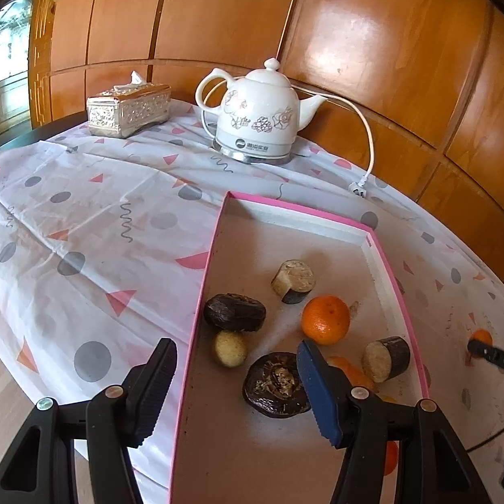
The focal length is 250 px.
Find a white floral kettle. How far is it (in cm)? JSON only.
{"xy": [261, 113], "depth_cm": 33.5}
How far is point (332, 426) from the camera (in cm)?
6.5
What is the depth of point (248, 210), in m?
0.276
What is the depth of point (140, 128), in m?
0.437
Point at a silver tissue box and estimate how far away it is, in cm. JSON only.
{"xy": [121, 109], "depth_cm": 36.7}
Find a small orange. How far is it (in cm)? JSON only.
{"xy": [326, 314], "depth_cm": 17.1}
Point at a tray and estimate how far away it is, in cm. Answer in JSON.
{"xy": [241, 463], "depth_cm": 12.4}
